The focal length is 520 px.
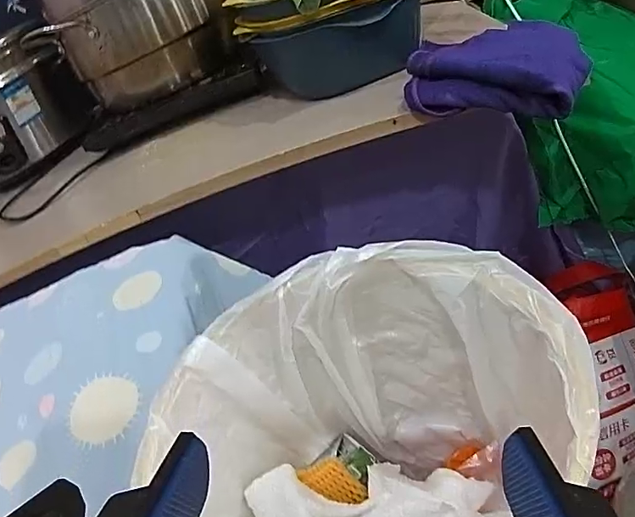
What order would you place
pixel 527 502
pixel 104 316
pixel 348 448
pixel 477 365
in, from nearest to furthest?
pixel 527 502 → pixel 477 365 → pixel 348 448 → pixel 104 316

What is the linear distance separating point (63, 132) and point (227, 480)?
2.422ft

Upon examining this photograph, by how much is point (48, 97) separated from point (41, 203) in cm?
23.1

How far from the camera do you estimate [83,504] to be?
0.154 metres

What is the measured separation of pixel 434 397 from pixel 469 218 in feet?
1.145

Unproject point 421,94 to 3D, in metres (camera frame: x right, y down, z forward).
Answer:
(0.096, -0.156, 0.474)

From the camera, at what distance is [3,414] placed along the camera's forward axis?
0.389m

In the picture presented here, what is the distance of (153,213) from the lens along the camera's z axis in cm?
53.5

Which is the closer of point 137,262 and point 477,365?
point 477,365

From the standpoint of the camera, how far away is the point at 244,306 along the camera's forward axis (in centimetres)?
34.0

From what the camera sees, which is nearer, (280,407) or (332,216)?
(280,407)

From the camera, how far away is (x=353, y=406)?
1.291 feet

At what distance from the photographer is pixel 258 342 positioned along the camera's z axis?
0.348 meters

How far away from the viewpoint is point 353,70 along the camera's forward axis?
574mm

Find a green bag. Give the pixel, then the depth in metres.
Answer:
(607,121), 0.583 metres

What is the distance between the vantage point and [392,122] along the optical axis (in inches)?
19.54

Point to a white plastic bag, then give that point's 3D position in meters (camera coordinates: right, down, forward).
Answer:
[556,334], at (0.121, 0.037, 0.246)

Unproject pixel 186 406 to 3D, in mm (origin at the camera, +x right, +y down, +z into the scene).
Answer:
(-84, 92, 316)

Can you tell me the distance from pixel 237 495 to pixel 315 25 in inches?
17.76
